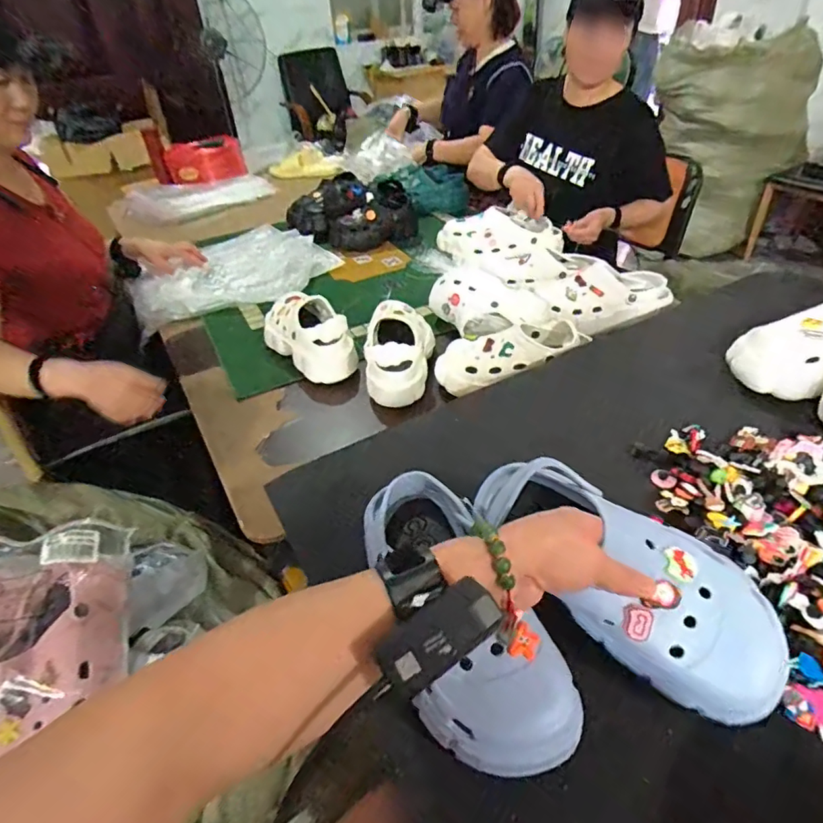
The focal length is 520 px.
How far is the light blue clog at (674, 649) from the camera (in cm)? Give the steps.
Edge pixels: (488, 475), (783, 692)
True span ~ 29.4 cm
Apparent span = sqrt((783 - 488)**2 + (692 - 475)**2) = 366 px
Distance = focal length * true span / apparent span = 520 * 29.4 / 366 = 41.8 cm
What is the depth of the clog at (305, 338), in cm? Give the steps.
Edge pixels: (273, 303), (356, 371)
True span ~ 20.6 cm
Apparent span = sqrt((356 - 273)**2 + (371 - 303)**2) = 107 px
Distance = focal length * true span / apparent span = 520 * 20.6 / 107 = 100.1 cm
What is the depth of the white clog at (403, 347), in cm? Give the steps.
Edge pixels: (406, 303), (385, 407)
True span ~ 19.4 cm
Apparent span = sqrt((406 - 385)**2 + (407 - 303)**2) = 106 px
Distance = focal length * true span / apparent span = 520 * 19.4 / 106 = 95.2 cm
